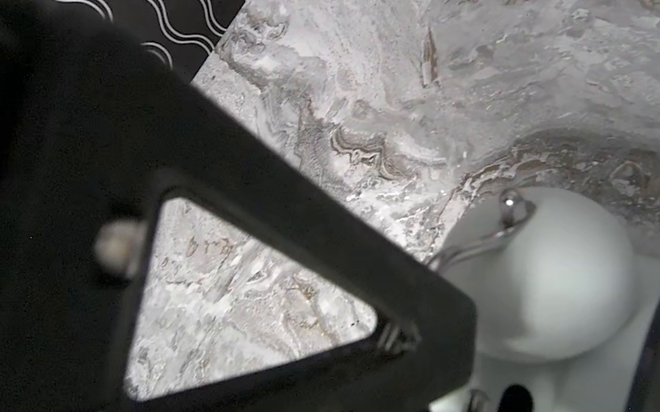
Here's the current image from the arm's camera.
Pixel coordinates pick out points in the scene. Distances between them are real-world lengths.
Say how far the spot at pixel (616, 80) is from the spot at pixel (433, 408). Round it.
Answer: 21cm
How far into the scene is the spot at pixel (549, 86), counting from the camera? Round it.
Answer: 26cm
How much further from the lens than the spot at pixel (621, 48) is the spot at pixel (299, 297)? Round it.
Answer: 8cm
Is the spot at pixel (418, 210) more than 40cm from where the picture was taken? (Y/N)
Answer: N
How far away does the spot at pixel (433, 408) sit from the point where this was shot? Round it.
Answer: 11cm
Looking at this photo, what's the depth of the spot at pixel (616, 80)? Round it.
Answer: 23cm
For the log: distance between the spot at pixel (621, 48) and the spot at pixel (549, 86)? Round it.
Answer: 4cm
